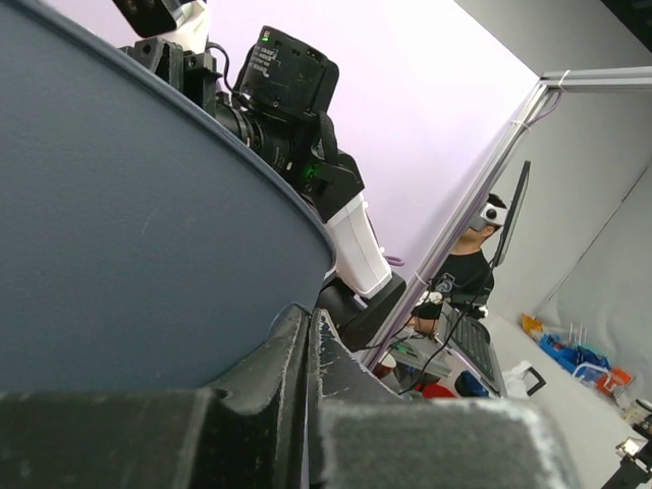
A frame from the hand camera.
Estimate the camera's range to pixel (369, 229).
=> 46.9 centimetres.
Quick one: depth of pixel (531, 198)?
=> 260.9 centimetres.
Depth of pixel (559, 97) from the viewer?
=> 83.1 centimetres.
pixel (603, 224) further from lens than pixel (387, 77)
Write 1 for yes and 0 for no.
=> 1
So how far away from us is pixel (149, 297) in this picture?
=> 10.2 centimetres.
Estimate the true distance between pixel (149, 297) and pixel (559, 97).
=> 95.9 centimetres.
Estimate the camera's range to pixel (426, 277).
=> 91.0 centimetres.
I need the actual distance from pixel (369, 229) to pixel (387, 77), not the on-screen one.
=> 42.9 centimetres.
